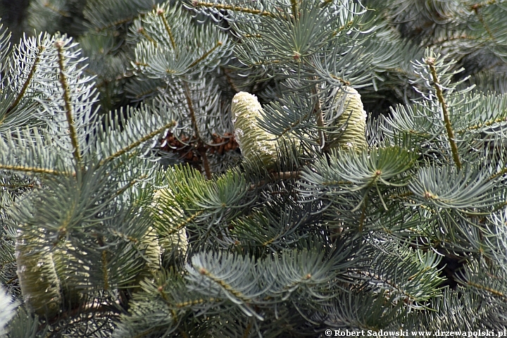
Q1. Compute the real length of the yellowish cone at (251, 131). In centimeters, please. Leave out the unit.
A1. 9.5

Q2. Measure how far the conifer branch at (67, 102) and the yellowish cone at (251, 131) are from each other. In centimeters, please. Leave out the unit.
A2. 23.0

